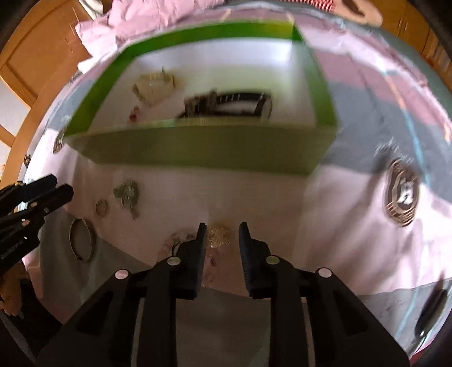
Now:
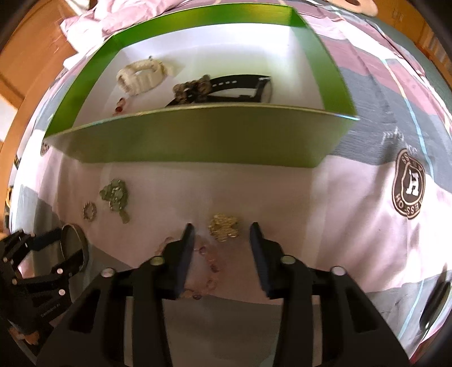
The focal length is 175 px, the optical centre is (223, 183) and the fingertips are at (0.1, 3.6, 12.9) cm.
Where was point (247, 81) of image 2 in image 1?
[249, 97]
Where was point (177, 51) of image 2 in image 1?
[187, 63]
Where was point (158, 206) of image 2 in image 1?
[166, 206]
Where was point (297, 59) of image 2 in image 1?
[296, 74]
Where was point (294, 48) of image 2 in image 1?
[295, 63]
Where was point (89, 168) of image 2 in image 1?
[103, 168]
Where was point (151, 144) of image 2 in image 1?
[162, 152]
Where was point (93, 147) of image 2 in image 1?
[107, 150]
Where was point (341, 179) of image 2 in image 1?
[333, 187]
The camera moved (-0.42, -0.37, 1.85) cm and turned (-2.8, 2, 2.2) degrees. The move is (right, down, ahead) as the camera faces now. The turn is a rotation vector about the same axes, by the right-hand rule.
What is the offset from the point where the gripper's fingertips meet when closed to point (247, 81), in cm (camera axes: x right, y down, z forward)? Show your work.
In image 1: (249, 97)
Lens distortion: too large to triangulate
Depth by eye ≈ 15.1 cm
Right of the camera ≈ 2.4 cm
Down from the camera ≈ -10.2 cm
Offset = (right, down, depth) - fingertips = (2.4, -10.2, 15.1) - (0.1, 3.6, 12.9) = (2.3, -13.8, 2.2) cm
Between the fingers? no
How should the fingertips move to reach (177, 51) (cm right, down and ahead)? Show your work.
In image 1: (187, 63)
Lens distortion: too large to triangulate
Depth by eye ≈ 20.7 cm
Right of the camera ≈ -7.1 cm
Down from the camera ≈ -20.6 cm
Offset = (right, down, depth) - fingertips = (-7.1, -20.6, 20.7) - (0.1, 3.6, 12.9) = (-7.2, -24.2, 7.8) cm
Between the fingers? no
